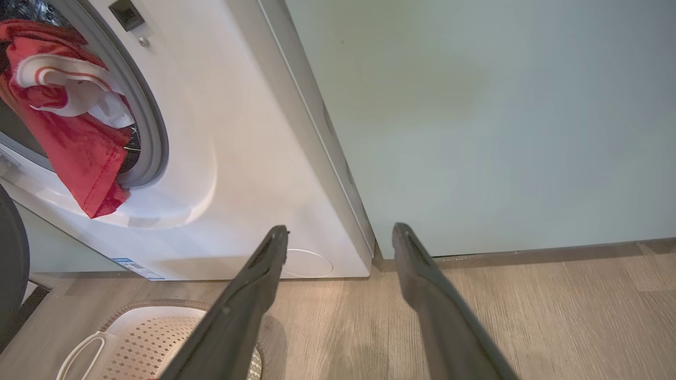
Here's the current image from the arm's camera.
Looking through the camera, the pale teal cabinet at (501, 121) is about 22 cm away.
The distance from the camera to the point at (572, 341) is 34 cm.
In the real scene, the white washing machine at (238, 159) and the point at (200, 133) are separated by 5 cm, point to point.
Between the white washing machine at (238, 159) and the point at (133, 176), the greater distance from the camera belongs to the point at (133, 176).
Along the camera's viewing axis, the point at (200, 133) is 28 cm out.
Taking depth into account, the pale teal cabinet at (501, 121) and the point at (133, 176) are 46 cm apart.
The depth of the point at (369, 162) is 27 cm.
